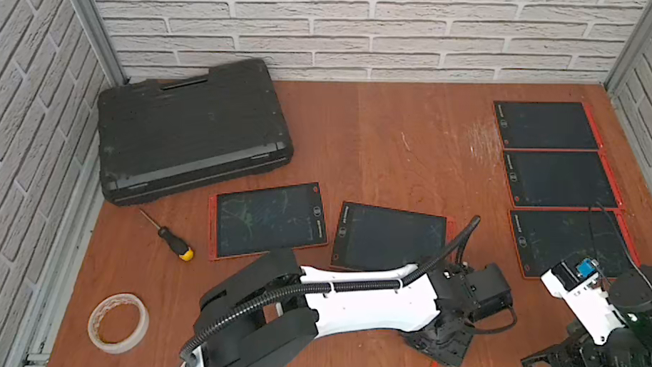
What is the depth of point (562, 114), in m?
1.187
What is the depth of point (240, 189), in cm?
103.9
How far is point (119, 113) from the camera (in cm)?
108.0
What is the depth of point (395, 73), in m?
1.262
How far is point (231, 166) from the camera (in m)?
1.006
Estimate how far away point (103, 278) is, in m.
0.923
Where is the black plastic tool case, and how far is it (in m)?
(226, 121), 1.080 m
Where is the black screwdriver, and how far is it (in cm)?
(185, 253), 93.3 cm
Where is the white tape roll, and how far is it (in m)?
(108, 301), 0.879 m
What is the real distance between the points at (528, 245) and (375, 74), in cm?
52.9
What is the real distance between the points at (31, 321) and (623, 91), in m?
1.350
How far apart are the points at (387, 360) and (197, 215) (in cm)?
44.6
